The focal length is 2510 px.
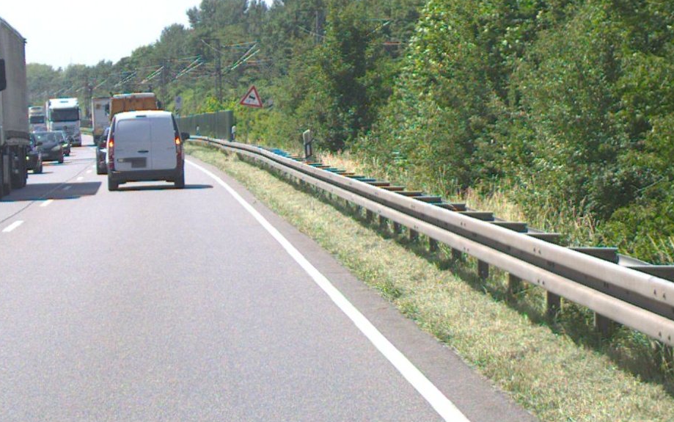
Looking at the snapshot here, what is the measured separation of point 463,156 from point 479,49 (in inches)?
69.0

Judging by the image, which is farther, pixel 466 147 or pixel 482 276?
pixel 466 147

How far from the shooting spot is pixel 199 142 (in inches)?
2181

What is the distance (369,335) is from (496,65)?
23.5 metres

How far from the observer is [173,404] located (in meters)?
13.6

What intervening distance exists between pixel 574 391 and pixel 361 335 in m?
4.10

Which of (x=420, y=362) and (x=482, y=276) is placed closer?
(x=420, y=362)

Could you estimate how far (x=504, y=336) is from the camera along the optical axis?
16891mm

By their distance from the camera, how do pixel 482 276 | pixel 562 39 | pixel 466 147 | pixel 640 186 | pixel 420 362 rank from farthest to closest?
pixel 466 147 → pixel 562 39 → pixel 640 186 → pixel 482 276 → pixel 420 362

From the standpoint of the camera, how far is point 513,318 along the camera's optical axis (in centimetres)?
1851

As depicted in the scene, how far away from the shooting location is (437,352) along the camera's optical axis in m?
16.5

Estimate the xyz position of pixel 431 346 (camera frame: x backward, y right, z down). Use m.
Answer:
(-17.15, 0.64, 0.91)

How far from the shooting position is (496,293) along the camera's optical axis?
67.7ft

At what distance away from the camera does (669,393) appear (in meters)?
13.1

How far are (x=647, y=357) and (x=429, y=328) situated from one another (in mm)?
4313

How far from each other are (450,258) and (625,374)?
35.0ft

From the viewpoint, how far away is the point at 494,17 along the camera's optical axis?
41.9m

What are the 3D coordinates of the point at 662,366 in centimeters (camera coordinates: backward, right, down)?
(-1401, 179, 85)

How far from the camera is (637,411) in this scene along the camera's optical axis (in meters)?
12.6

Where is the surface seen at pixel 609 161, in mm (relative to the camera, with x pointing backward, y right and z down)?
(-31048, 3332, -605)

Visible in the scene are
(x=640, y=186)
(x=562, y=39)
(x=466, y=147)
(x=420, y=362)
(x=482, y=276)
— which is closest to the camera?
(x=420, y=362)

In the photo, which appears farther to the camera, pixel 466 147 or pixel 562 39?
pixel 466 147

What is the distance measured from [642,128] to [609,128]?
2.73ft
